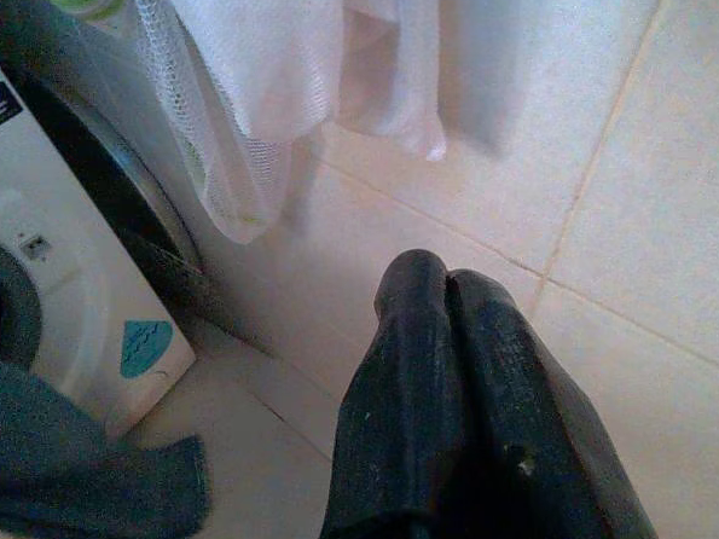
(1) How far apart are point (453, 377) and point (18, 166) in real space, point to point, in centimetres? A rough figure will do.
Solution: I get 56 centimetres.
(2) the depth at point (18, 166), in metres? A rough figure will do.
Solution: The camera is 0.49 metres from point (18, 166).
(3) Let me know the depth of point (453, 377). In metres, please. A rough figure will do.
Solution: About 0.06 metres from the camera.
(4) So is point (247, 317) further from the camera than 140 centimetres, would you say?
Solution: no
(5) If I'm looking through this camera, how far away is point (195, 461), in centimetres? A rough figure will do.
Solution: Roughly 82 centimetres.
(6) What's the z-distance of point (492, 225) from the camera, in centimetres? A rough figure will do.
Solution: It's roughly 34 centimetres from the lens.
